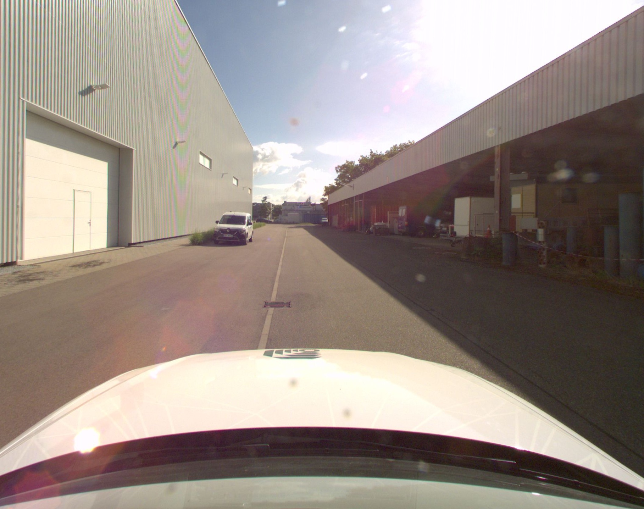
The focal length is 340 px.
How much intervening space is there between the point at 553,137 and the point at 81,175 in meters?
20.5

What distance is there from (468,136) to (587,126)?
5233 millimetres

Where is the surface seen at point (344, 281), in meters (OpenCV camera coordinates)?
(0.48, 0.61, 8.36)

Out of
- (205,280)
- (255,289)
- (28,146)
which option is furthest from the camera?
(28,146)

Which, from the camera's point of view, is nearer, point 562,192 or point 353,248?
point 562,192

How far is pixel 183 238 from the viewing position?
68.8 ft

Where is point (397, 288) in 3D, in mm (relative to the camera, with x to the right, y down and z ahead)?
(1517, 667, 7517)

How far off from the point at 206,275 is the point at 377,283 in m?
4.38

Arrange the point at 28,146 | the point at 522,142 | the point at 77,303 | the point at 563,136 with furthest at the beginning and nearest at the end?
the point at 522,142, the point at 563,136, the point at 28,146, the point at 77,303

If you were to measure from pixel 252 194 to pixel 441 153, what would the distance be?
50230 mm

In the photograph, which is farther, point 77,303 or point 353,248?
point 353,248

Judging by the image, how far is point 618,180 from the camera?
13745 mm

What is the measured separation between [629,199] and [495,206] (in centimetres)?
439

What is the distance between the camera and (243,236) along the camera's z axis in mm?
18061

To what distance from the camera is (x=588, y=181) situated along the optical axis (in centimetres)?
1367

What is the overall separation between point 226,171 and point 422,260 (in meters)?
29.4

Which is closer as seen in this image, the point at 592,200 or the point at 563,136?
the point at 592,200

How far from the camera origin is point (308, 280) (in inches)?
343

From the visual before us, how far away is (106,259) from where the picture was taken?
10.6 meters

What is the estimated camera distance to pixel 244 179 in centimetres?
5196

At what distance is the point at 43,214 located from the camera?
9.95m

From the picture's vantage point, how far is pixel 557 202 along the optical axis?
13.6m

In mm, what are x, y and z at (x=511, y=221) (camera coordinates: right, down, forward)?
(6382, -1159, 12459)
